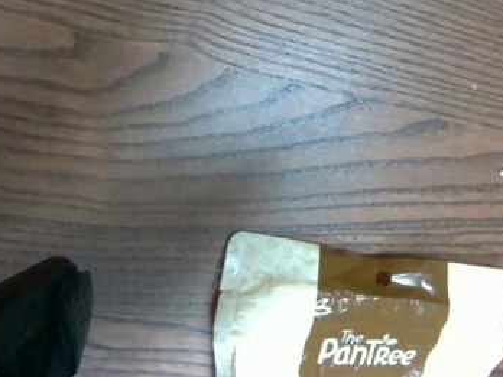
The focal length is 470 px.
Question: Is the robot's tool lined up with the packet, allowing 4 centimeters of error?
Answer: No

Question: How far in the gripper's pointing direction does the packet lie beyond the fingertips?
Answer: 8.5 centimeters

